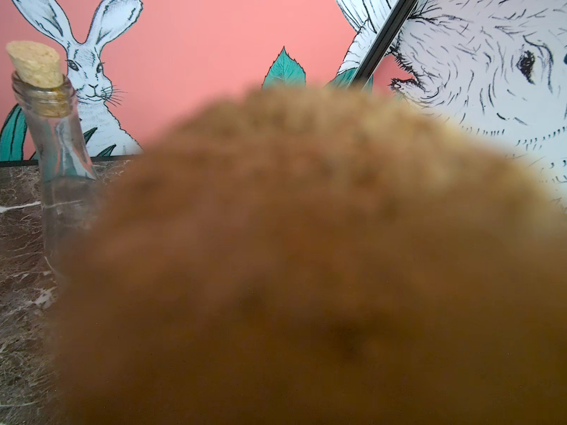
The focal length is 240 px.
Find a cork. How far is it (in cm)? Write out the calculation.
Pixel: (35, 59)
Opposite edges: (34, 41), (34, 86)
Size in pixels = 86 - 41 = 45 px
True size ≈ 2.6 cm
Distance from the camera = focal length * true size / size in pixels = 240 * 2.6 / 45 = 13.9 cm
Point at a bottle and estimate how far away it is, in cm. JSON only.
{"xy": [68, 176], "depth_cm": 19.1}
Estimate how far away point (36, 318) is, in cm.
31.6
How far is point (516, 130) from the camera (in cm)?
50.4
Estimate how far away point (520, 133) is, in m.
0.50
